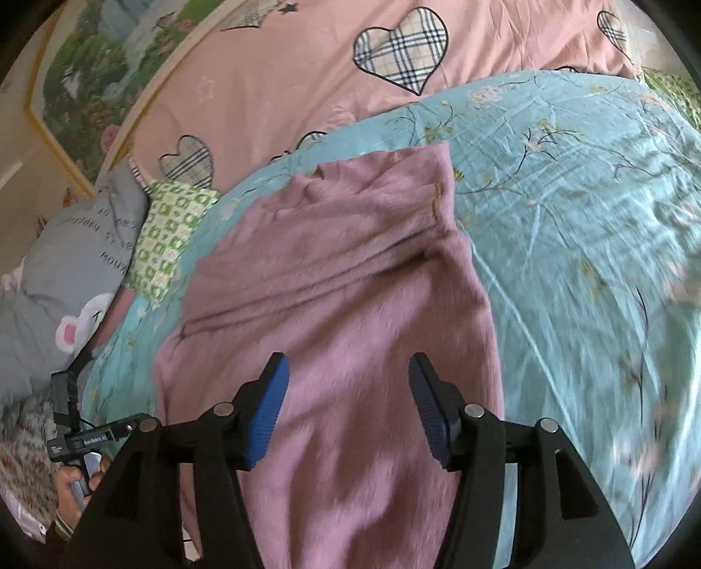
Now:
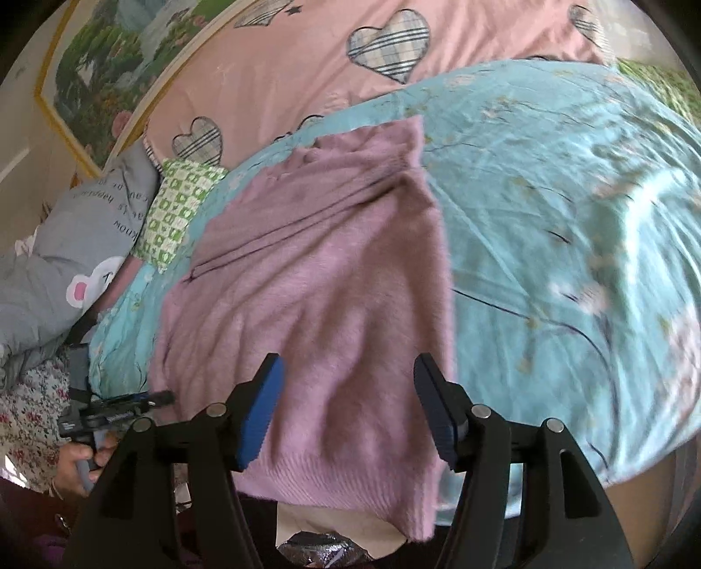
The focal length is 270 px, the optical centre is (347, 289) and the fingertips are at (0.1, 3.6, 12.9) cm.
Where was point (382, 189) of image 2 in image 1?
[408, 255]
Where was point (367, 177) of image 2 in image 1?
[389, 237]
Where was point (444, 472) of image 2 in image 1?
out of view
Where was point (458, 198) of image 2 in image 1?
[511, 287]
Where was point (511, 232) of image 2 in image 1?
[580, 362]
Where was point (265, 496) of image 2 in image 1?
out of view
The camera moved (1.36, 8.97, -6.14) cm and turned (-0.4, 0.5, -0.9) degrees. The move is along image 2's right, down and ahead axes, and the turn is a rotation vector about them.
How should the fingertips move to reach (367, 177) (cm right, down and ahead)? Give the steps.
In image 1: (389, 237)
Lens distortion: too large to triangulate
Estimated depth ≈ 31.7 cm
Right of the camera ≈ 2.5 cm
Down from the camera ≈ -13.9 cm
From the fingertips = (right, down, depth) - fingertips = (2.5, -13.9, 31.7) - (0.1, 3.6, 12.9) = (2.4, -17.5, 18.8) cm
If I closed now, would that point be between the fingertips? no
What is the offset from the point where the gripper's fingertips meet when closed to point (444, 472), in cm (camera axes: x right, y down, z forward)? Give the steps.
In image 1: out of view, so can't triangulate
Estimated depth ≈ 12.3 cm
Right of the camera ≈ 5.6 cm
Down from the camera ≈ 10.7 cm
From the fingertips = (right, down, depth) - fingertips = (5.6, 10.7, 12.3) - (0.1, 3.6, 12.9) = (5.5, 7.1, -0.6) cm
If I closed now, would that point be between the fingertips? no
